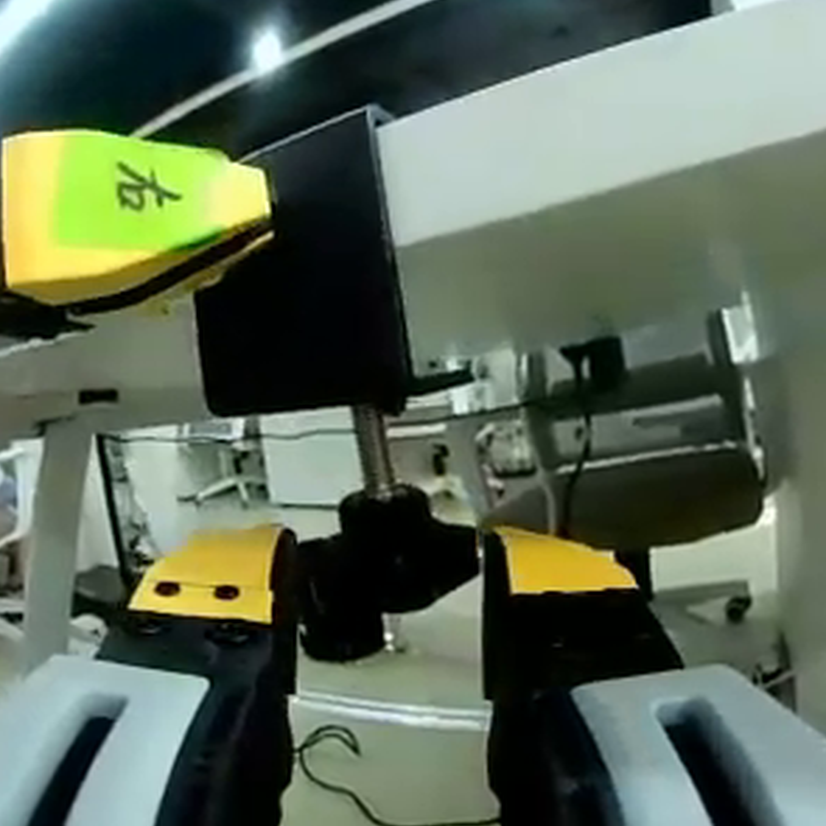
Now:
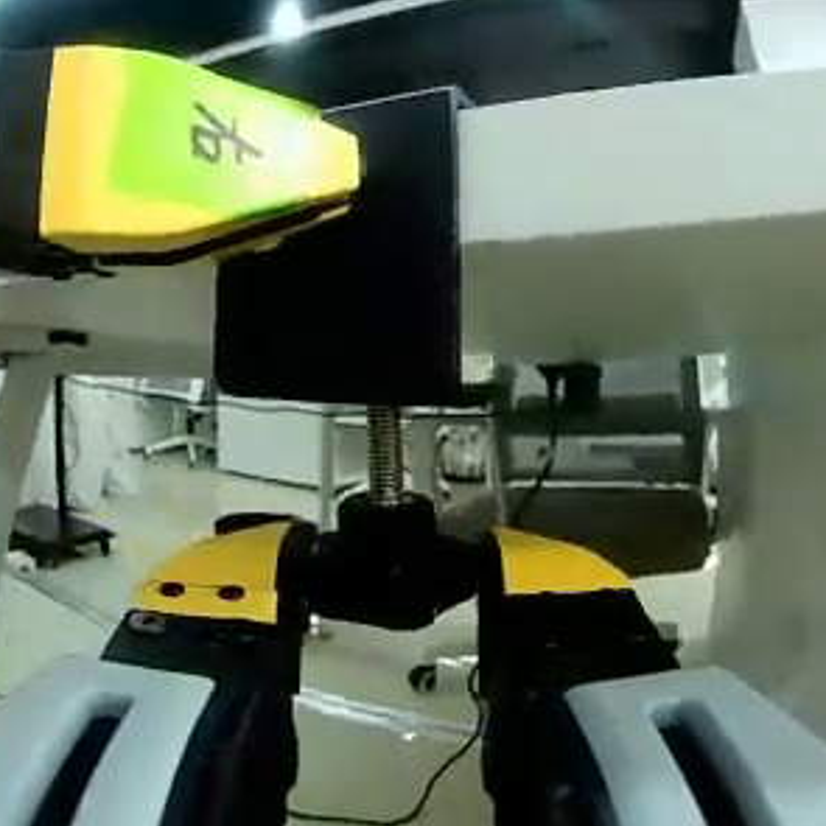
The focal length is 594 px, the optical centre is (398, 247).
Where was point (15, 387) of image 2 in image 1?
[55, 453]
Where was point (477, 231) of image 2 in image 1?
[410, 233]
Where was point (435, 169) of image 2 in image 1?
[360, 184]
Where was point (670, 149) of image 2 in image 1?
[566, 128]
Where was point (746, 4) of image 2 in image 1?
out of view
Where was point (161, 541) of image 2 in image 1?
hidden
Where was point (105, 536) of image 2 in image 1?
hidden
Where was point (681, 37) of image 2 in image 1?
out of view
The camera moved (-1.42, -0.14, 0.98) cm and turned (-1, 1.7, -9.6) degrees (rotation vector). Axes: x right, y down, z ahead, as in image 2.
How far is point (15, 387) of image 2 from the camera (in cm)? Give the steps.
In image 1: (55, 453)
Lens distortion: too large to triangulate
Depth ≈ 54.6 cm
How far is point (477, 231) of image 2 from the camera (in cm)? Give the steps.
In image 1: (410, 233)
Lens distortion: small
Without the rotation = (410, 233) rotated by (1, -1.7, 9.6) degrees = (395, 223)
Disparity in x = 395 - 477 = -82 px
Pixels from centre = 395 - 398 = -3 px
Depth = (focal length · move right - pixels from centre · move ahead) / disparity = (594 · (-1.42) - (-3) · 0.98) / (-82) = (-843.48 - (-2.94)) / (-82) = -840.54 / (-82) = 10.3 cm
